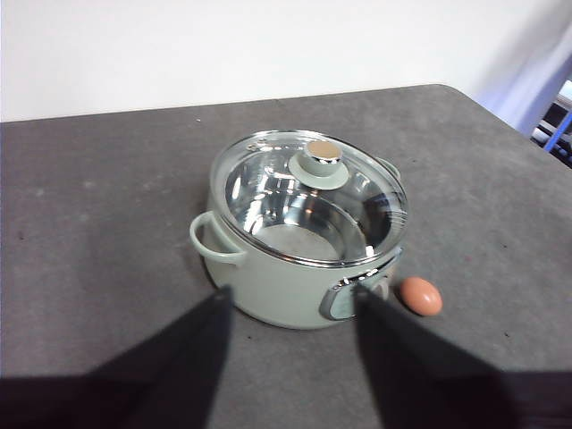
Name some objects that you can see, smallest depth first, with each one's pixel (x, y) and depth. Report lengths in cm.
brown egg: [417, 293], 52.4 cm
glass pot lid: [313, 198], 58.3 cm

